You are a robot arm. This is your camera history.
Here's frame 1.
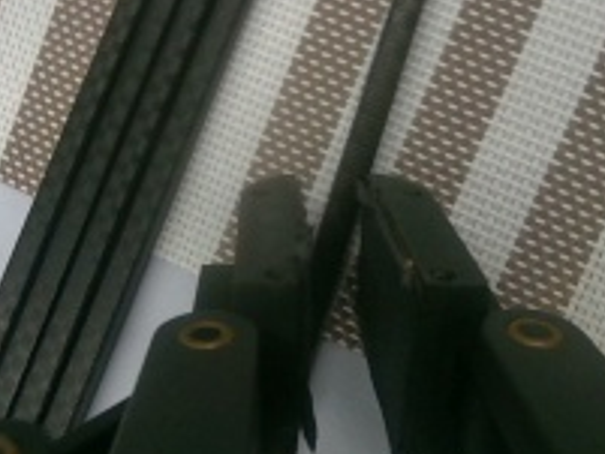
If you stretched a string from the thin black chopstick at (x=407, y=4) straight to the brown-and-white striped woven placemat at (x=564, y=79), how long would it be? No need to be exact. 3 centimeters
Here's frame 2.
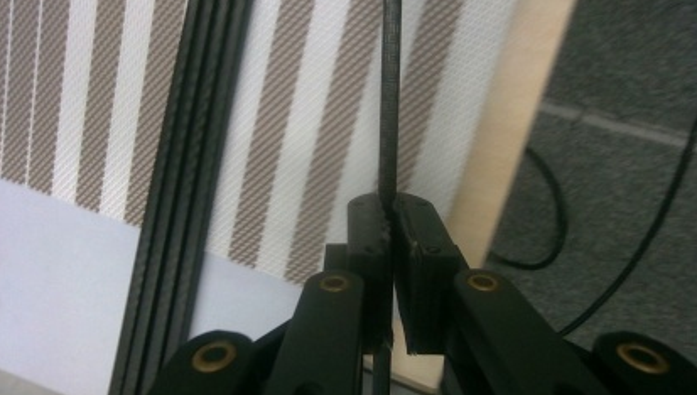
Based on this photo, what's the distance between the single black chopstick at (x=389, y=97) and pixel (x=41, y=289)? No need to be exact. 17 centimeters
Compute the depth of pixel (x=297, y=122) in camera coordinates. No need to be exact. 13 centimeters
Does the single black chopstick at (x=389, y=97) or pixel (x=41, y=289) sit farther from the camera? Pixel (x=41, y=289)
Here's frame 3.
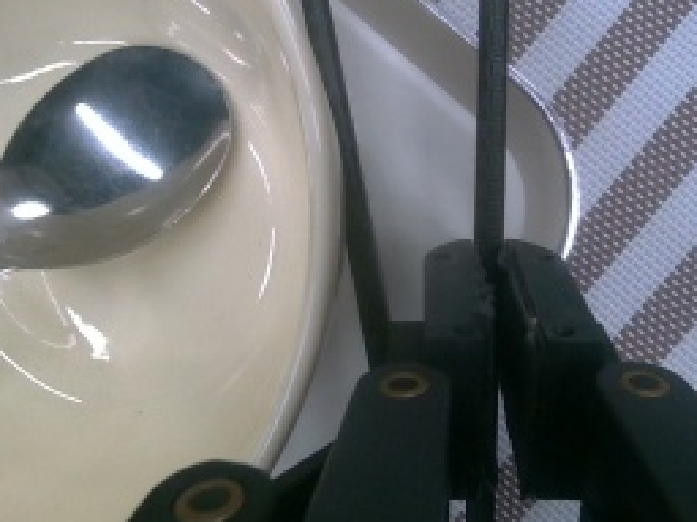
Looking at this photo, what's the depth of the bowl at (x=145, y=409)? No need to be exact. 13 centimeters
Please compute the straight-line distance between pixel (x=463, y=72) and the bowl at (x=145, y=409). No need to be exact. 10 centimeters
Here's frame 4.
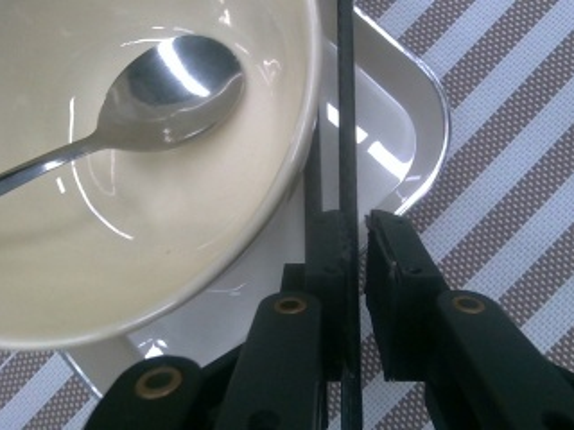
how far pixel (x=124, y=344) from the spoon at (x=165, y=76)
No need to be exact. 10 centimeters
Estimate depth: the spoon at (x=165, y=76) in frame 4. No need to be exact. 13 centimeters
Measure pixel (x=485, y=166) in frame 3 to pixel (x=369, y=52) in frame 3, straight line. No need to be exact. 5 centimeters
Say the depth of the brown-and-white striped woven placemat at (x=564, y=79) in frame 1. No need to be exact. 11 centimeters
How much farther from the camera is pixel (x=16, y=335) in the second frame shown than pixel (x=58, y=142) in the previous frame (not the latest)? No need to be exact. 5 centimeters
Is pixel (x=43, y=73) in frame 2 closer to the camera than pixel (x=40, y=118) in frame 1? No
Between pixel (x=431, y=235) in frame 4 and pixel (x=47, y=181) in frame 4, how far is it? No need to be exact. 13 centimeters
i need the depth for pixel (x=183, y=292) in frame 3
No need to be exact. 13 centimeters
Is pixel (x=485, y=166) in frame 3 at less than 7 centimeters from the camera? No
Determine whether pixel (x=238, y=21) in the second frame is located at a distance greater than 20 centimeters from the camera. No
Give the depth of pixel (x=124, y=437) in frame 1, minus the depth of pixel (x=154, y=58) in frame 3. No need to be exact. -6 centimeters
